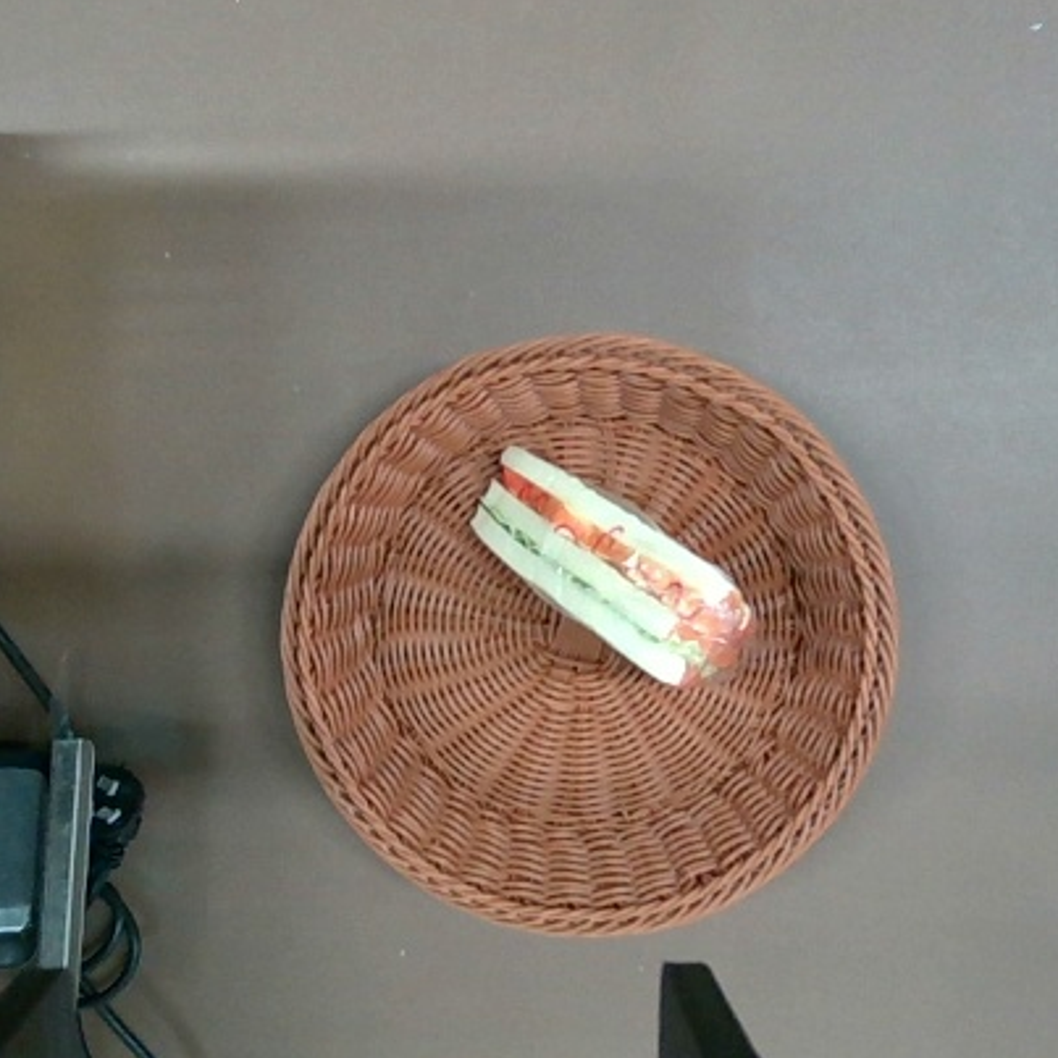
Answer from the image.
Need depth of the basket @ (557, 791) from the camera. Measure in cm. 53.9
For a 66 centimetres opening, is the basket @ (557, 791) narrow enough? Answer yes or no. yes
